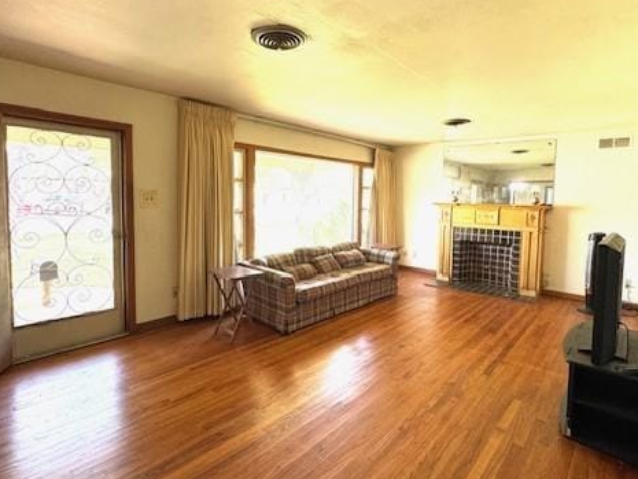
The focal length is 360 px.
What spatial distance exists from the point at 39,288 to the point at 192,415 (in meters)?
1.98

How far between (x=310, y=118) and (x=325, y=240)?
2.08 meters

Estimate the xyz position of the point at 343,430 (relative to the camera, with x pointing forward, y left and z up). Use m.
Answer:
(2.22, -0.16, -1.13)

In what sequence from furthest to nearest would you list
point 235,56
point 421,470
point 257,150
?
point 257,150
point 235,56
point 421,470

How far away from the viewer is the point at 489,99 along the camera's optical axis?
3454 millimetres

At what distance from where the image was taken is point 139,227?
371 centimetres

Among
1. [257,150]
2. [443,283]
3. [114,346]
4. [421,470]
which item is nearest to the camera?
[421,470]

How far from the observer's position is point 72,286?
345 cm

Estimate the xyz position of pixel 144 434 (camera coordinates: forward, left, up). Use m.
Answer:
(2.22, 1.00, -1.12)

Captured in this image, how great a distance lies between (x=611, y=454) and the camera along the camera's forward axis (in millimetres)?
1923

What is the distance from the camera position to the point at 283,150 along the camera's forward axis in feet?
16.1

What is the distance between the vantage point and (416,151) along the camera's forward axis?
6564mm

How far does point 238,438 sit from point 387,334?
1.96 metres

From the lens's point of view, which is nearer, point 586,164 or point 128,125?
point 128,125

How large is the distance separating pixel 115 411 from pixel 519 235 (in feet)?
17.2

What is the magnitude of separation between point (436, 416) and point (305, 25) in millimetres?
2539

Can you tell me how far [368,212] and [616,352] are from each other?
4.71m

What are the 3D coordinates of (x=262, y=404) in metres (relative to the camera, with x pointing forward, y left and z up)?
(2.50, 0.37, -1.09)

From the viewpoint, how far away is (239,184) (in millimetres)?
4525

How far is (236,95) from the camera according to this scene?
3.60 m

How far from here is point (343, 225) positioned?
20.5 feet

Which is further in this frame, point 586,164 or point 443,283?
point 443,283

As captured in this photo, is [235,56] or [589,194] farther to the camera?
[589,194]
